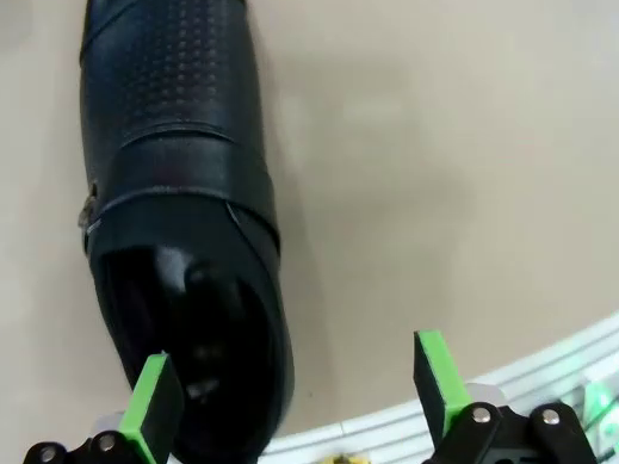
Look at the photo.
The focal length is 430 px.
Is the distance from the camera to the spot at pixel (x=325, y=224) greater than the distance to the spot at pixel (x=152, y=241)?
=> Yep
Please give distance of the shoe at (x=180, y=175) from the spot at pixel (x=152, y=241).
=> 2.4cm
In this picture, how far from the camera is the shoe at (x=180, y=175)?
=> 13.9cm
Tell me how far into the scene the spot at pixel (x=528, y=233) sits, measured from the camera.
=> 24.2cm
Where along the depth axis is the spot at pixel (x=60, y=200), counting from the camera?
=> 21.7cm
